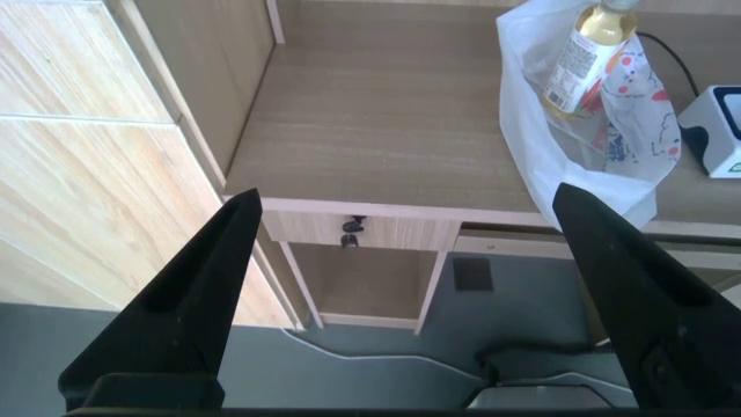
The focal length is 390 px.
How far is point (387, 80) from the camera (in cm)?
61.2
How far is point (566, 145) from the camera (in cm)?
53.2
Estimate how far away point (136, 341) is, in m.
0.075
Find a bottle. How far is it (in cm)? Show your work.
Pixel: (606, 24)
Opposite edges: (568, 41), (613, 67)
Size in pixels = sqrt((613 - 568)**2 + (67 - 41)**2) = 52 px
True size ~ 6.6 cm
Distance from the camera = focal length * true size / size in pixels = 390 * 6.6 / 52 = 49.5 cm
